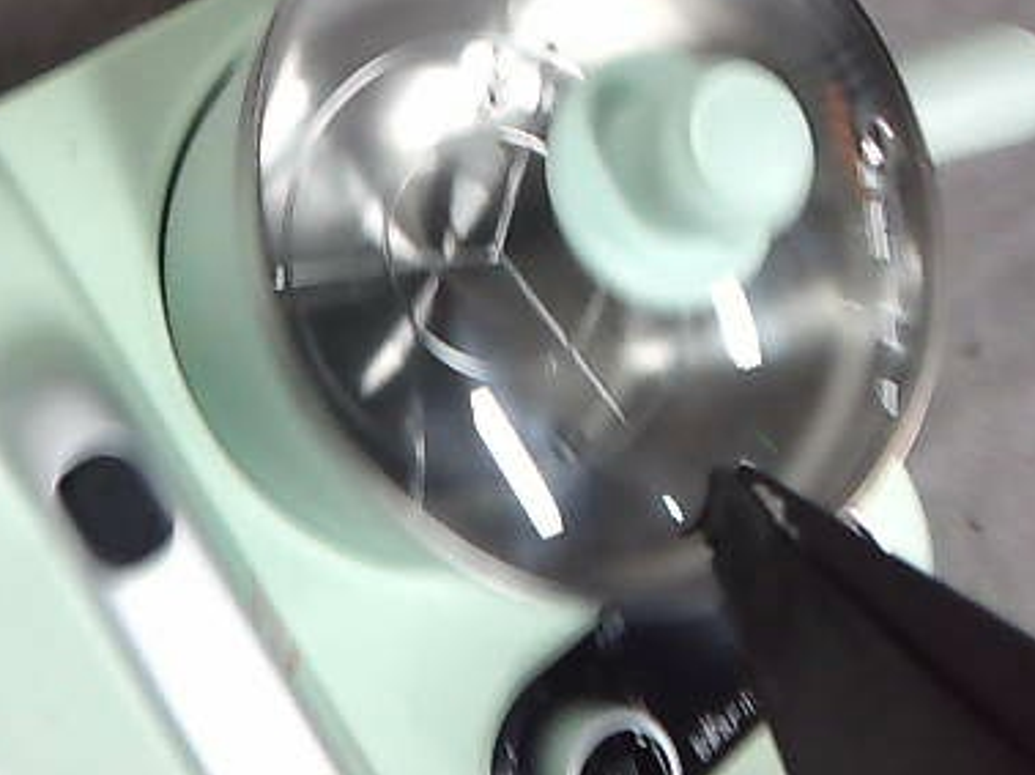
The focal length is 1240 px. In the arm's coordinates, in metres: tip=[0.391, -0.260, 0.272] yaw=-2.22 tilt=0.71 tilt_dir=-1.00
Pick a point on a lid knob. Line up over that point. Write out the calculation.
Lid knob: pixel (680, 154)
Where the gripper would land: (173, 553)
Error right in the picture ~ 0.076 m
Error up in the picture ~ 0.063 m
Picture right, in the arm's axes = (cos(yaw), sin(yaw)) = (cos(-2.22), sin(-2.22)) = (-0.605, -0.797)
Picture up, in the arm's axes = (-sin(yaw), cos(yaw)) = (0.797, -0.605)
Move = error right * picture right + error up * picture up = 0.076 * (-0.605, -0.797) + 0.063 * (0.797, -0.605) = (0.004, -0.099) m
Goal = tip + move = (0.391, -0.260) + (0.004, -0.099) = (0.395, -0.359) m
Length of the move = sqrt(0.004**2 + (-0.099)**2) = 0.099 m
Lined up already (within 0.02 m)? 0.099 >= 0.02, so no
